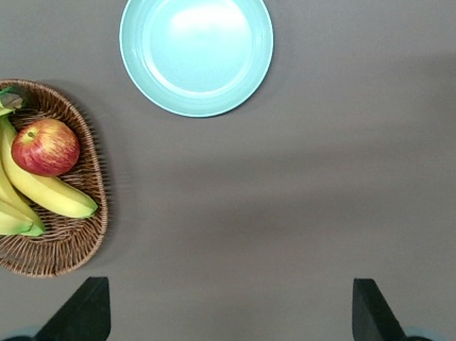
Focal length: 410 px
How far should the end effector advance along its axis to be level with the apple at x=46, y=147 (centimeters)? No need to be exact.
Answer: 35 centimeters in the pointing direction.
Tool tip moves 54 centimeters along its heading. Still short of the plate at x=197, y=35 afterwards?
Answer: nope
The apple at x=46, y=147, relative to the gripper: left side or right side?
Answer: Left, judging by the image.
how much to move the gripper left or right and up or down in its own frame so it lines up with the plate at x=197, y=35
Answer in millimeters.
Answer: It's 72 millimeters left and 155 millimeters up in the gripper's frame.
